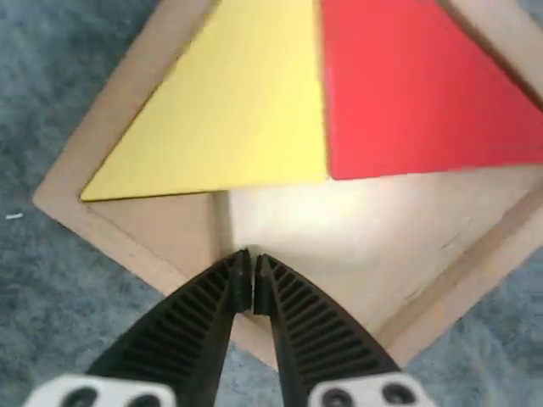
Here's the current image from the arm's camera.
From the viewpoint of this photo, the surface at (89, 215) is 11 cm away.
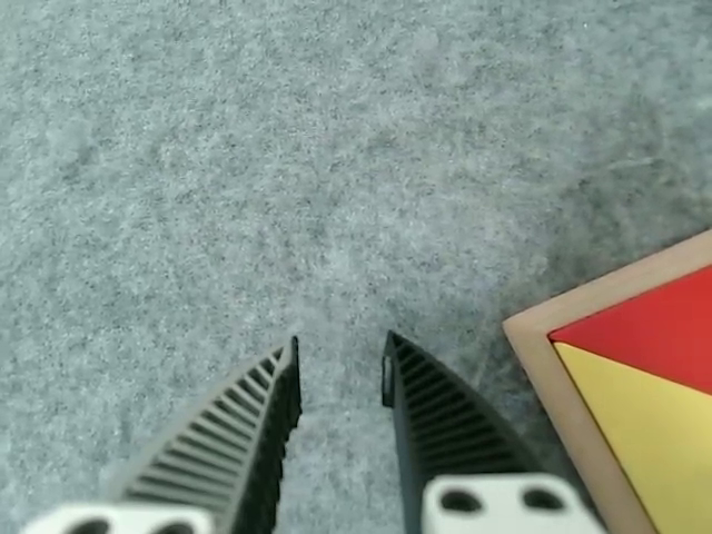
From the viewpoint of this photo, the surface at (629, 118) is 17 cm away.
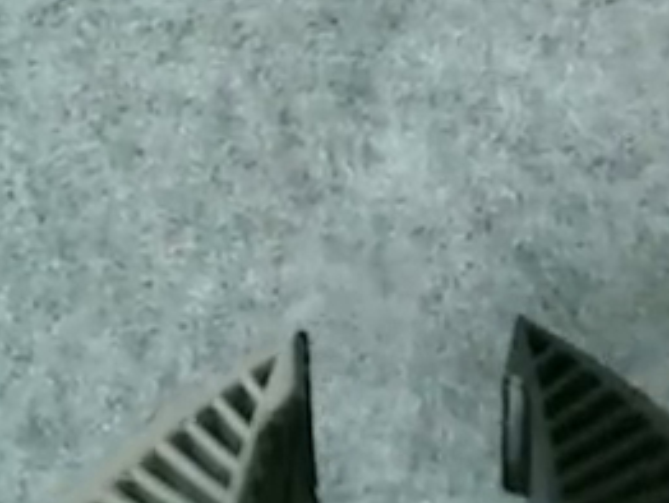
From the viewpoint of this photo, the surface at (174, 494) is 10 cm away.
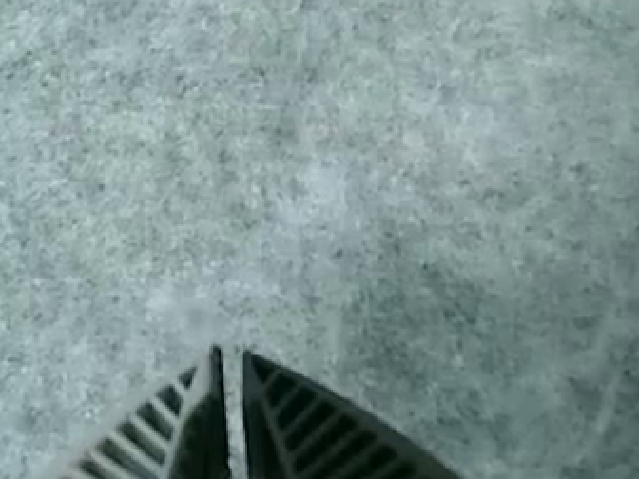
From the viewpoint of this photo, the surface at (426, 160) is 16 cm away.
